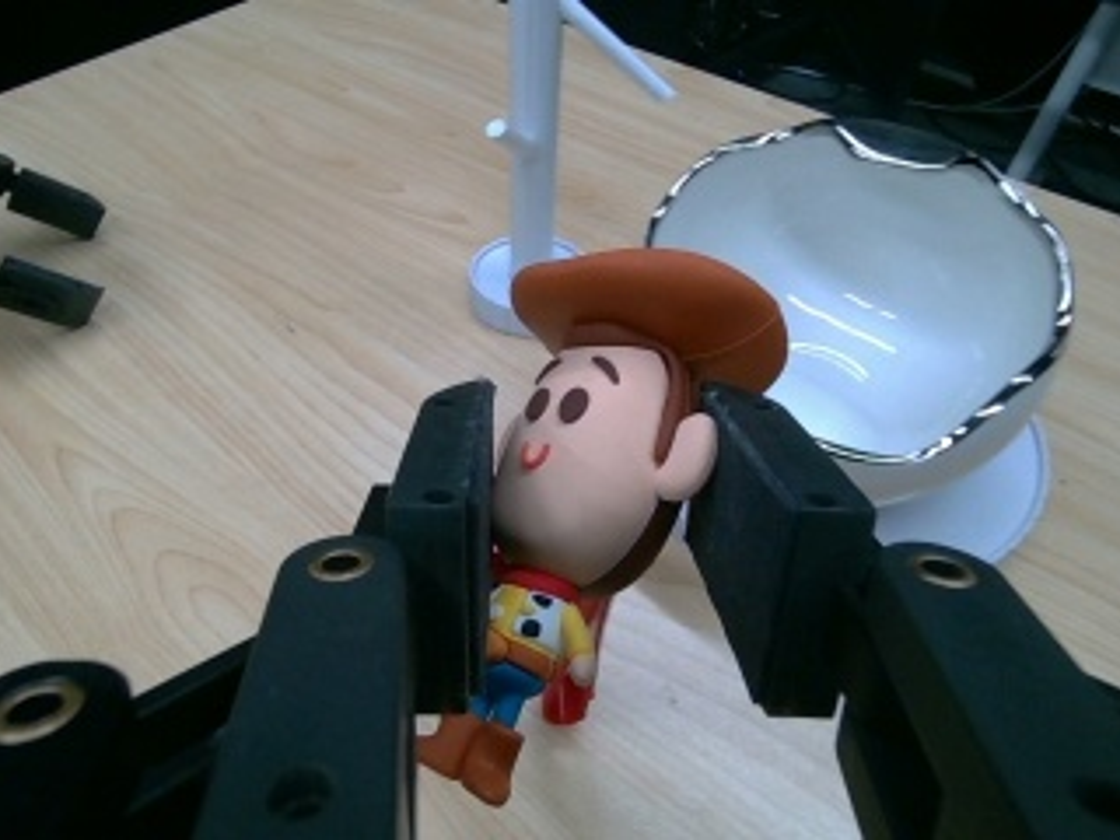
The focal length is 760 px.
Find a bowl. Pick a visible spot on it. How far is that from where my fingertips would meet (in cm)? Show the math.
Where the fingertips would meet: at (594, 464), depth ≈ 11.2 cm
Bowl: at (904, 253), depth ≈ 29.2 cm
Forward = object depth − fingertip depth = 29.2 − 11.2 = 18.0 cm
Right of the fingertips ≈ 13.4 cm
Down from the fingertips ≈ -7.0 cm
Total distance = √(forward² + right² + down²) = √(18.0² + 13.4² + (-7.0)²) = 23.5 cm
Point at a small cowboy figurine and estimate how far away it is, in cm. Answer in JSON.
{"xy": [652, 320], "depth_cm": 9.9}
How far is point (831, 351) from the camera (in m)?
0.307
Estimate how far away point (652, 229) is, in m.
0.256
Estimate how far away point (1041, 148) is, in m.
1.421
